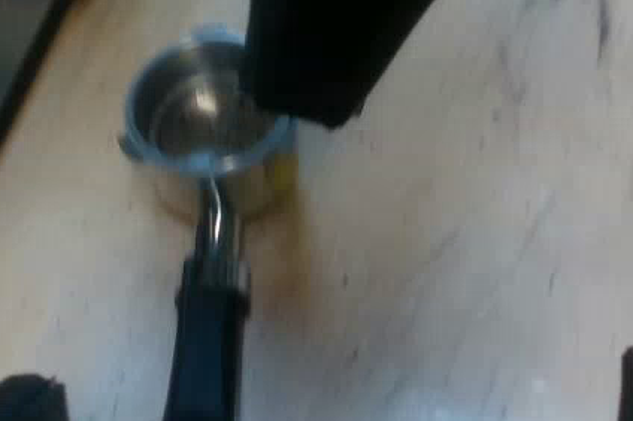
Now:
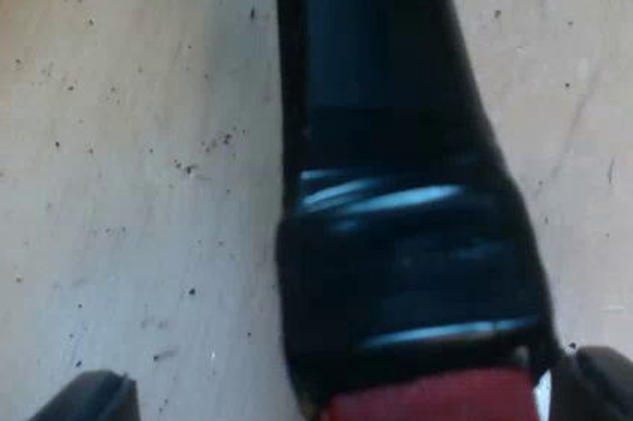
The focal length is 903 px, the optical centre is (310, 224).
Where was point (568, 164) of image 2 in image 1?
[520, 268]
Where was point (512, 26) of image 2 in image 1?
[491, 155]
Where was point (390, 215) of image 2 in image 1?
moved
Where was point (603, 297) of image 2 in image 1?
[534, 375]
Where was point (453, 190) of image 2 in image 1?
moved
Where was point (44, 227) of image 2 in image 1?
[108, 269]
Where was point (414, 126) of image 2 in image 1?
moved
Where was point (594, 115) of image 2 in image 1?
[546, 232]
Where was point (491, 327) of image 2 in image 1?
moved
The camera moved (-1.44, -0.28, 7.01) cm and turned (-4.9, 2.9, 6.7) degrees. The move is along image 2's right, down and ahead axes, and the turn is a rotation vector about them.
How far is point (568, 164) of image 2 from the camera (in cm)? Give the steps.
Same point in image 1: (520, 268)
Lens distortion: small
With the camera's turn undone = (520, 268) rotated by (4.9, -2.9, -6.7) degrees = (472, 169)
Parallax in x = 472 − 568 = -96 px
Pixels from centre = 472 − 310 = 162 px
Depth = (focal length × move right − pixels from centre × move ahead) ÷ parallax = (903 × (-1.44) − 162 × 7.01) ÷ (-96) = (-1300.32 − 1135.62) ÷ (-96) = -2435.94 ÷ (-96) = 25.4 cm
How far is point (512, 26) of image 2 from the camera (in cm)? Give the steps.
Same point in image 1: (491, 155)
Lens distortion: small
With the camera's turn undone = (491, 155) rotated by (4.9, -2.9, -6.7) degrees = (432, 60)
Parallax in x = 432 − 512 = -80 px
Pixels from centre = 432 − 310 = 122 px
Depth = (focal length × move right − pixels from centre × move ahead) ÷ parallax = (903 × (-1.44) − 122 × 7.01) ÷ (-80) = (-1300.32 − 855.22) ÷ (-80) = -2155.54 ÷ (-80) = 26.9 cm
